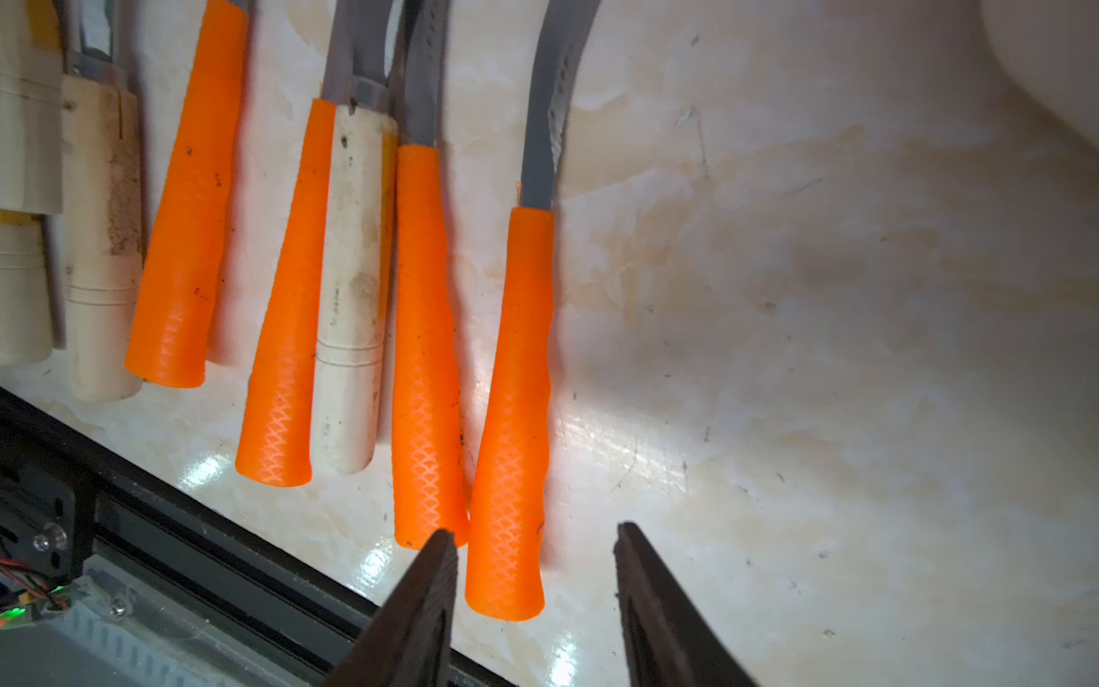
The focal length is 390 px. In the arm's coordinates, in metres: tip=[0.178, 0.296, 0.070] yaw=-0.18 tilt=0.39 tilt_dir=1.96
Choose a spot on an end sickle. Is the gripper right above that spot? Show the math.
End sickle: at (517, 386)
Where the gripper would land: (573, 446)
Error right in the image ≈ -0.020 m
Error up in the image ≈ 0.026 m
Image right, in the arm's axes = (cos(yaw), sin(yaw)) = (cos(-0.18), sin(-0.18)) = (0.984, -0.179)
Image up, in the arm's axes = (-sin(yaw), cos(yaw)) = (0.179, 0.984)
Move = error right · image right + error up · image up = -0.020 · (0.984, -0.179) + 0.026 · (0.179, 0.984) = (-0.015, 0.029) m
New position = tip + move = (0.178, 0.296) + (-0.015, 0.029) = (0.163, 0.325) m
Length of the move = √((-0.015)² + 0.029²) = 0.033 m
Lined up (within 0.02 m)? 0.033 ≥ 0.02, so no
